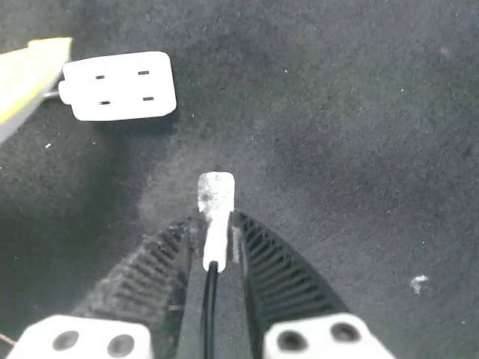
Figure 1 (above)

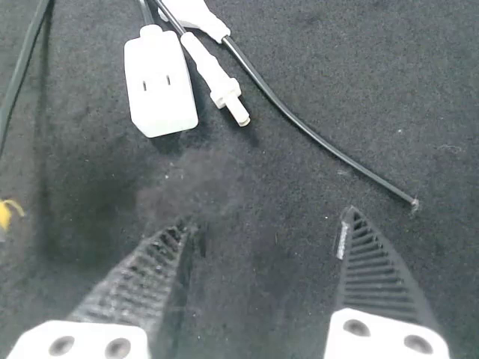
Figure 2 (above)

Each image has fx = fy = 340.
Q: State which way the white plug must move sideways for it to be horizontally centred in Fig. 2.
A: right
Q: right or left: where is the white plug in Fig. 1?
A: left
